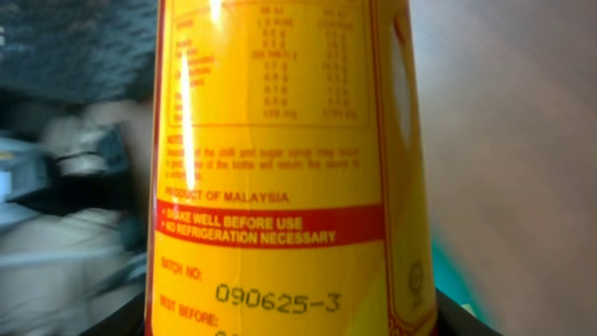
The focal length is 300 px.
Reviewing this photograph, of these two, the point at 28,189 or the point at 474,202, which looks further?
the point at 28,189

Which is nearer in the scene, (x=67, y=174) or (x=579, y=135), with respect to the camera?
(x=579, y=135)

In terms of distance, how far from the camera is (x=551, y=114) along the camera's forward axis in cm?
23.3

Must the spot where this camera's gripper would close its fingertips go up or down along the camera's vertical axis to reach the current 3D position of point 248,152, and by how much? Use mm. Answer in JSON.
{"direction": "up", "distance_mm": 37}

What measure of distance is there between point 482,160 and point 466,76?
0.077 metres

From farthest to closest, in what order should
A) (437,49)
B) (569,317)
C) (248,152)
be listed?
(437,49)
(569,317)
(248,152)

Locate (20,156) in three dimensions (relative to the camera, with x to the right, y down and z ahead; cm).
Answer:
(-35.0, -1.4, 38.1)

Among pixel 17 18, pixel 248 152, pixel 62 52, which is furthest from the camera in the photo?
pixel 62 52

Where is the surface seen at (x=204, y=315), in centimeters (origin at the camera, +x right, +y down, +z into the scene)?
(-1.6, 2.6, 5.3)

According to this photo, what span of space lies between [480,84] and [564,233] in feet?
0.435

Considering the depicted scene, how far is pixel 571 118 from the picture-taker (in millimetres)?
226

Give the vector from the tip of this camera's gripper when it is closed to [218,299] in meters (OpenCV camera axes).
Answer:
(-0.013, -0.012, -0.042)

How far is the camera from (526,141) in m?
0.239

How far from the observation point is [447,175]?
10.48 inches

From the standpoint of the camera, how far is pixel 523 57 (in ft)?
0.811

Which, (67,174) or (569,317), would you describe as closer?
(569,317)

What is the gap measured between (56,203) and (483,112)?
49.8 cm

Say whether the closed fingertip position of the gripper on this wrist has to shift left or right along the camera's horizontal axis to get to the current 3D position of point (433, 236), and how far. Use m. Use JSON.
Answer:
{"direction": "right", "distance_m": 0.122}

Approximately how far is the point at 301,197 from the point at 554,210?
0.261 meters

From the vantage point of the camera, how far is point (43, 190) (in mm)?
367

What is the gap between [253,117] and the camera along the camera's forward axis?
52 mm

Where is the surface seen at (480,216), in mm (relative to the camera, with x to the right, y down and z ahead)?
(153, 41, 249)

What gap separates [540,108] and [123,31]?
50.6cm

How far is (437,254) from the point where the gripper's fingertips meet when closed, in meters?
0.213

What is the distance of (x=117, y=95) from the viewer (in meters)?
0.520

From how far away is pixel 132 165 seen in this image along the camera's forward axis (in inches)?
20.80

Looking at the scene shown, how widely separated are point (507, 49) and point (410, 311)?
282 mm
